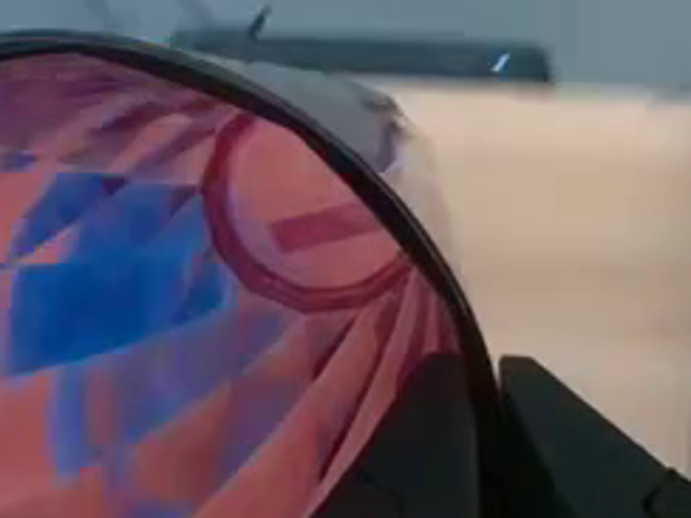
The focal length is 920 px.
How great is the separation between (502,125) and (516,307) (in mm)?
82

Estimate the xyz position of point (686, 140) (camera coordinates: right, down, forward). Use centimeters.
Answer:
(13.6, -4.7, 35.9)

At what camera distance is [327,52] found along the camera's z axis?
1055 millimetres

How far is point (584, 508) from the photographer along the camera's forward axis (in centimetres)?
6.9

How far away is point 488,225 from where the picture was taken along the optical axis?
0.368m

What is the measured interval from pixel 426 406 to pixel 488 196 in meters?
0.291

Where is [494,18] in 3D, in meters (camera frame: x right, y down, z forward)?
(0.263, -0.424, 1.606)

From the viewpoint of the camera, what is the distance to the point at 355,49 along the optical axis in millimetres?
1047

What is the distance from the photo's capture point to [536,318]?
347 mm

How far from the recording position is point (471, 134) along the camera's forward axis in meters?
0.387

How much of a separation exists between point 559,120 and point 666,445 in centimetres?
14.0

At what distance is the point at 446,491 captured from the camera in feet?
0.234

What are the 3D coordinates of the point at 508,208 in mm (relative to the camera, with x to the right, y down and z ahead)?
(66, -21, 368)

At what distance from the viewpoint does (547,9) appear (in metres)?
1.584

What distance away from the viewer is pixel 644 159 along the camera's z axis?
1.182ft
